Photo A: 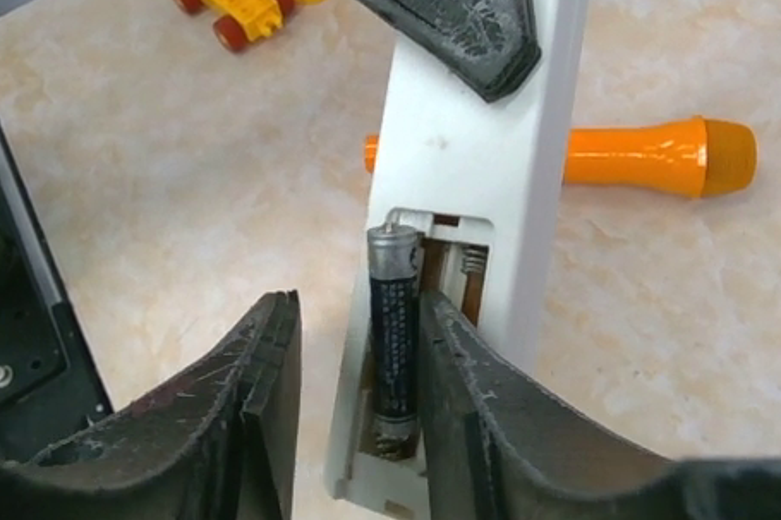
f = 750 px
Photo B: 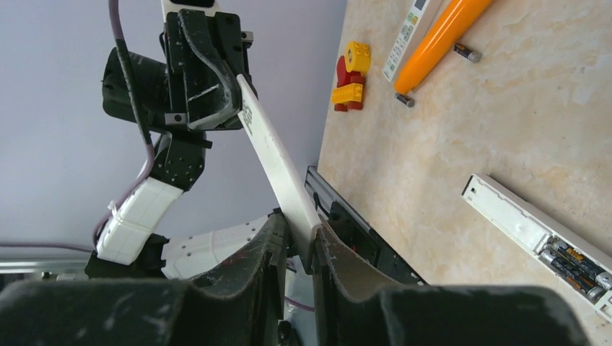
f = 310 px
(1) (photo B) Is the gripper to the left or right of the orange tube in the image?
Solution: Left.
